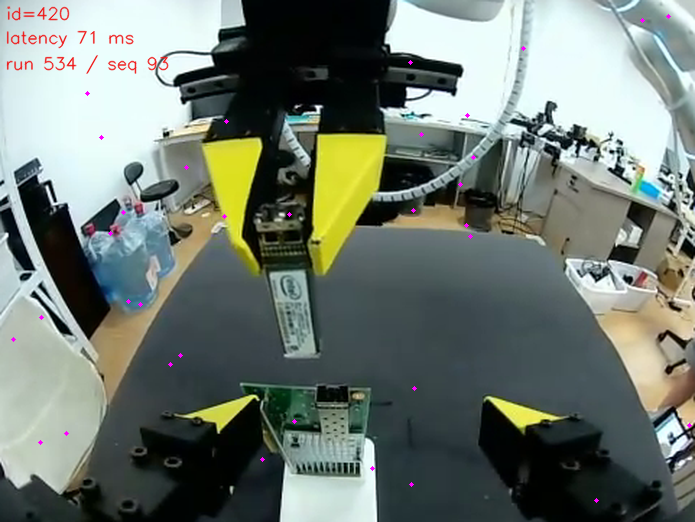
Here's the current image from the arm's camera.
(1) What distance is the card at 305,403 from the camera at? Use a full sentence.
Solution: The picture puts the card at 305,403 at a depth of 14.4 centimeters.
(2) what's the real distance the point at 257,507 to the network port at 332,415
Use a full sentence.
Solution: A string stretched from the point at 257,507 to the network port at 332,415 would measure 15.5 centimeters.
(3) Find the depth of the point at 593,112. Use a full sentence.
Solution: The point at 593,112 is at a depth of 202.2 centimeters.
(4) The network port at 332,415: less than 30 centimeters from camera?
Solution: yes
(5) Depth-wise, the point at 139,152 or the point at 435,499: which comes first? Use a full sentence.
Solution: When the point at 139,152 and the point at 435,499 are compared by distance to the camera, the closer is the point at 435,499.
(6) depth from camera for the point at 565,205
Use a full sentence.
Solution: Looking through the camera, the point at 565,205 is about 155.7 centimeters away.
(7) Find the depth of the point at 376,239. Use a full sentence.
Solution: In this image, the depth of the point at 376,239 is roughly 55.4 centimeters.
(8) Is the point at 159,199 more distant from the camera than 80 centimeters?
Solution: yes
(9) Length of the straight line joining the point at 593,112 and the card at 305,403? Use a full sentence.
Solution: The distance of the point at 593,112 from the card at 305,403 is about 347.8 centimeters.
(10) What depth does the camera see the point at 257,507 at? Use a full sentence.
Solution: The range from the camera to the point at 257,507 is 18.8 centimeters.
